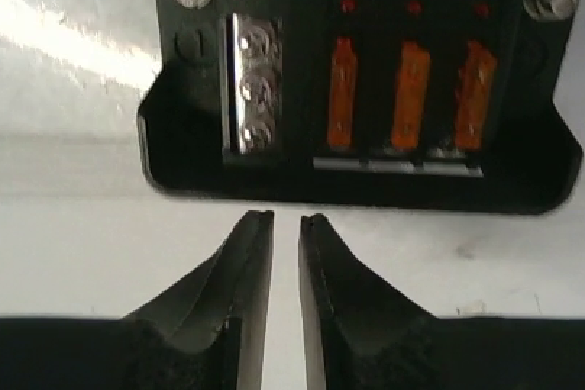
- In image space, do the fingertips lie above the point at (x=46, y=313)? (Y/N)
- Y
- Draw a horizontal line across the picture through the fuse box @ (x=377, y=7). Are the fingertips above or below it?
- below
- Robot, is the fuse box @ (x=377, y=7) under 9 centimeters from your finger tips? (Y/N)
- Y
